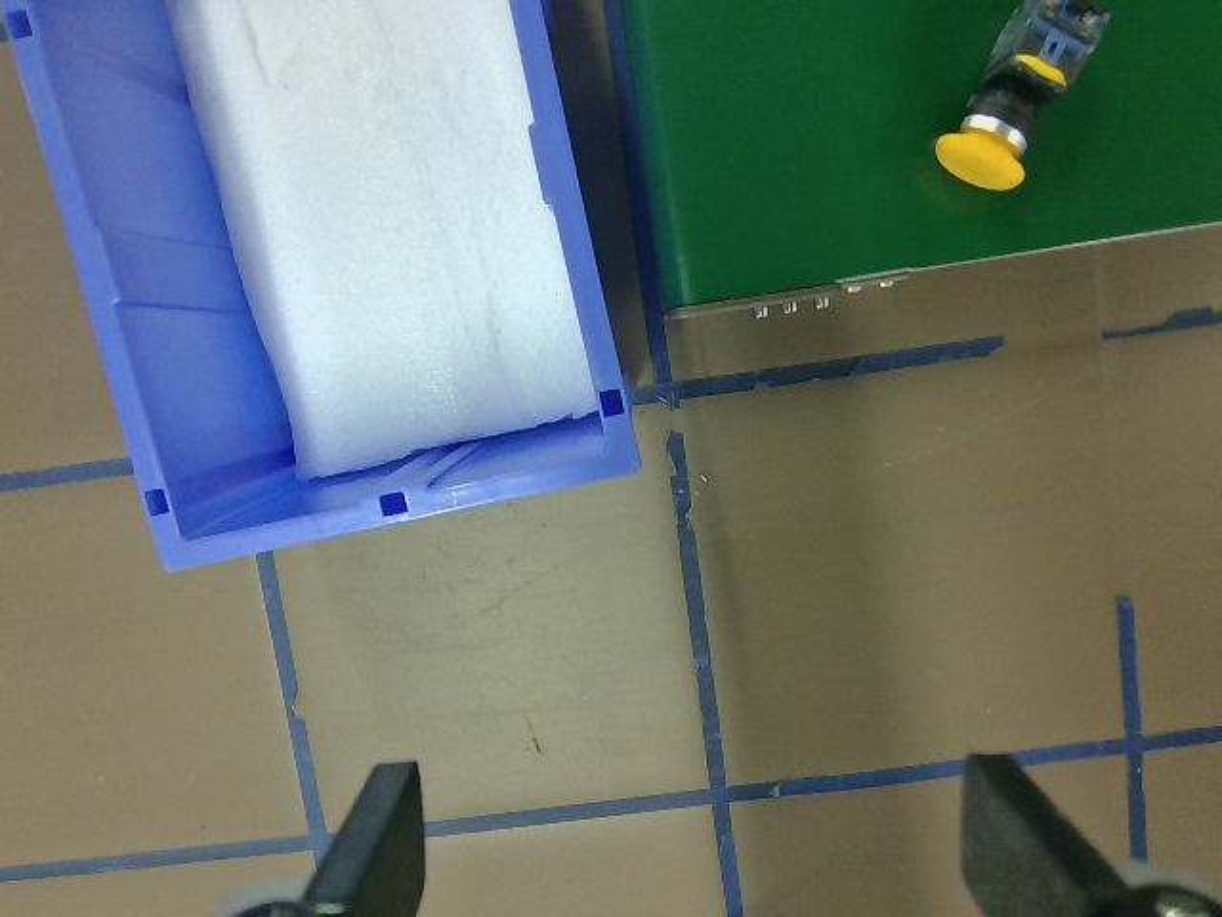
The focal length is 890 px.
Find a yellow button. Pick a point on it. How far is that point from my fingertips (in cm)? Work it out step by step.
Where the fingertips would meet: pixel (685, 779), depth ≈ 16.0 cm
Yellow button: pixel (978, 157), depth ≈ 37.6 cm
Forward = object depth − fingertip depth = 37.6 − 16.0 = 21.6 cm
Right of the fingertips ≈ 14.1 cm
Down from the fingertips ≈ -18.7 cm
Total distance = √(forward² + right² + down²) = √(21.6² + 14.1² + (-18.7)²) = 31.9 cm
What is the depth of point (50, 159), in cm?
34.4
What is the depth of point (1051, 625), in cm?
50.3
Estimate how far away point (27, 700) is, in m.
0.524
